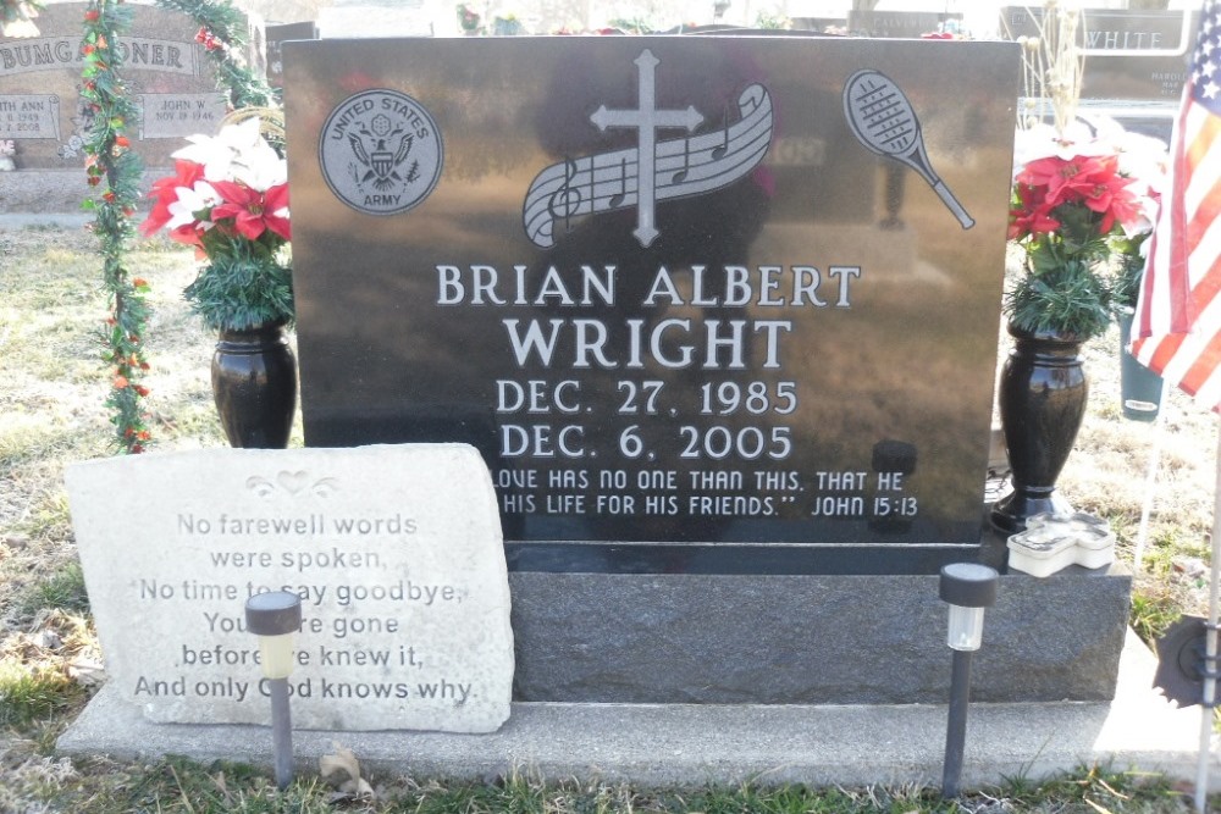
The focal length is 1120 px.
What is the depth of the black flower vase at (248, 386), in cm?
329.3
